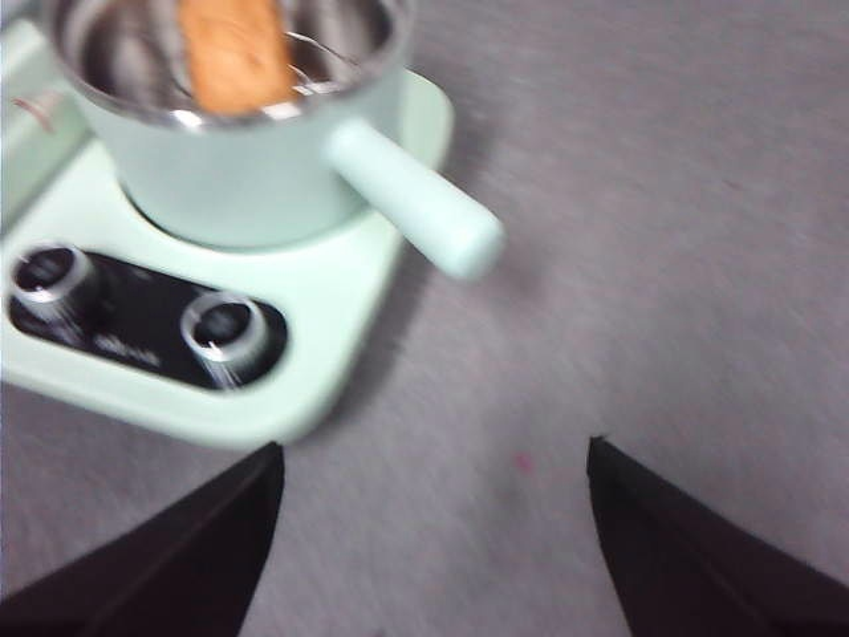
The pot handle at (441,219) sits 24.1 centimeters from the camera.
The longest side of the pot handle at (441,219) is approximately 8.9 centimeters.
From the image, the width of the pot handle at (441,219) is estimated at 2.8 centimeters.
